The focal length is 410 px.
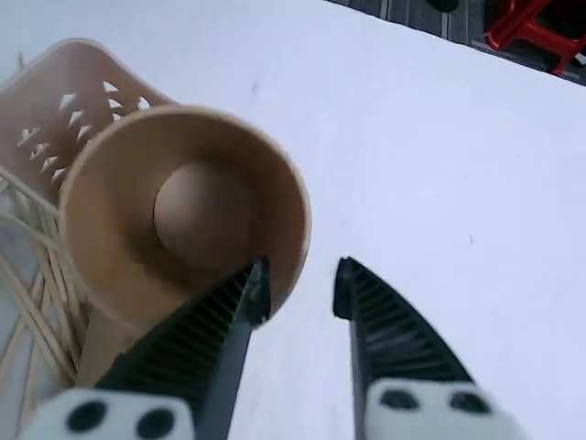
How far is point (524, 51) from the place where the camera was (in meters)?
1.410

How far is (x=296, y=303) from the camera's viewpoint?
34.2cm

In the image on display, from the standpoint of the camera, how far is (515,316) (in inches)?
14.43

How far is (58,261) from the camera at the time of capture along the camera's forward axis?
31.9cm

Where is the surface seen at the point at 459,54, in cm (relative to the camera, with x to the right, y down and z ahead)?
(18.9, -17.6, 46.1)

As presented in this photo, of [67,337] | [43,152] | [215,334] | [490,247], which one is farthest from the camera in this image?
[490,247]

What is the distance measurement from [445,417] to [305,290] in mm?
276

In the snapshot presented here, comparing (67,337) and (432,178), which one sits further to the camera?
(432,178)

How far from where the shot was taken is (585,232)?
16.01 inches

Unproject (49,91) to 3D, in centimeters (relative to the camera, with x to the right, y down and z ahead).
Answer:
(-11.5, -6.0, 20.2)

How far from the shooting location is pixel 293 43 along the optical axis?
430 mm

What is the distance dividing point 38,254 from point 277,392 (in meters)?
0.211

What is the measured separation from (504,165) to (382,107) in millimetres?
135

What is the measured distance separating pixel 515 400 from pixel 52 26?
1.737 ft

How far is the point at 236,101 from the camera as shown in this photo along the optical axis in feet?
1.302

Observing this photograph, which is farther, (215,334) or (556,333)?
(556,333)

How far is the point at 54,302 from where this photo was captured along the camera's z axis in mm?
310

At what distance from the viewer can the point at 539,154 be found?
431mm

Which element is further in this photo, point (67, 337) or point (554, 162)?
point (554, 162)

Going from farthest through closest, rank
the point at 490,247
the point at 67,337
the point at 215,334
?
1. the point at 490,247
2. the point at 67,337
3. the point at 215,334

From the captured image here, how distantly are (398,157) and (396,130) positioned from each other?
0.097 feet

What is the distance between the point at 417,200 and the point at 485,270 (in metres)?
0.087

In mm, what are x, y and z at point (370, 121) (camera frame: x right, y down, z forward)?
(82, -92, 414)
